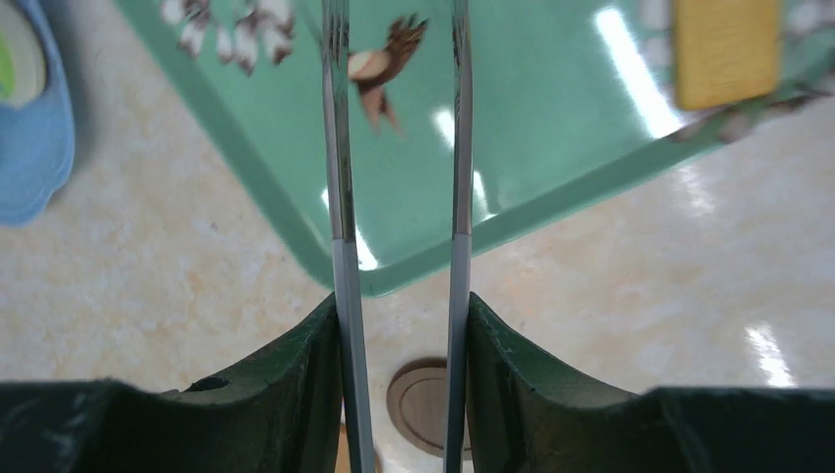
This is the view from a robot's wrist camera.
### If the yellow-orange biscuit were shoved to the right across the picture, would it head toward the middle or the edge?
the edge

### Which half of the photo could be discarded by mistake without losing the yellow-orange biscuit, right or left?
left

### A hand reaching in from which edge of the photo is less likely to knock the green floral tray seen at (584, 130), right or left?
left

